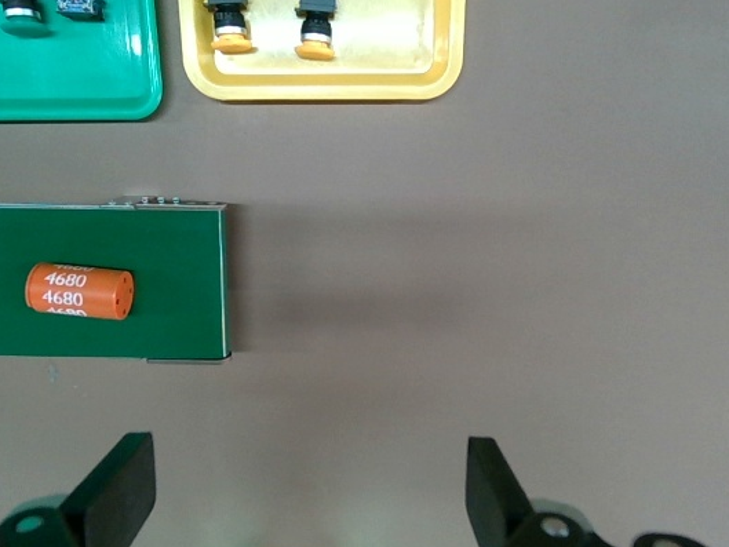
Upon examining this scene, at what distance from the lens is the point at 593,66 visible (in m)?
0.54

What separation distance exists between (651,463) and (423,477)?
28.5cm

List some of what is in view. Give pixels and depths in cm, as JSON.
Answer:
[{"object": "yellow tray", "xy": [320, 83], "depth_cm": 51.8}, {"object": "green tray", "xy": [31, 95], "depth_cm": 51.5}]

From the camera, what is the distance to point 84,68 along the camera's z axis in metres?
0.51

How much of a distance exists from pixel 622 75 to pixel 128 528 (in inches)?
23.03

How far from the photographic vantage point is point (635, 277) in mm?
605

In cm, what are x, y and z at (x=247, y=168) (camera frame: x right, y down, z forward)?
(-12.2, -10.9, 54.8)

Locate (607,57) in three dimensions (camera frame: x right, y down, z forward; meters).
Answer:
(0.246, -0.219, 0.536)

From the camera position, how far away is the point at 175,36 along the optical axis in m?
0.51

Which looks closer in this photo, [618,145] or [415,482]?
[618,145]

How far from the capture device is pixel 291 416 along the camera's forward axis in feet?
2.07

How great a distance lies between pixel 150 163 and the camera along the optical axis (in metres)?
0.54

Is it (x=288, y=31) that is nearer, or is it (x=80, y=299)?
(x=80, y=299)

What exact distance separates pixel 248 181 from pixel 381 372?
26.2 cm

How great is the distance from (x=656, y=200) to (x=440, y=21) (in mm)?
303

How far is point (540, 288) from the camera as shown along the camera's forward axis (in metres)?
0.60

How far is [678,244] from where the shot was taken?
596 mm

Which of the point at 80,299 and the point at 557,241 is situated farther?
the point at 557,241
